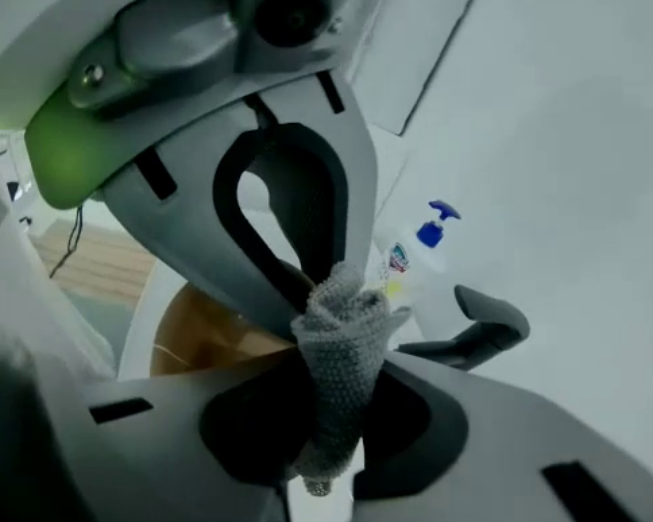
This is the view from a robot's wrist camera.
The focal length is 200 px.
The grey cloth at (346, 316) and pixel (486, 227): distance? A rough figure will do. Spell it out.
thirty-one centimetres
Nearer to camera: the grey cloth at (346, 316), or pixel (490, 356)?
the grey cloth at (346, 316)
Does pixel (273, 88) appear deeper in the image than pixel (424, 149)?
no
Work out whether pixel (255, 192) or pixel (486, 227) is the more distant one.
pixel (255, 192)
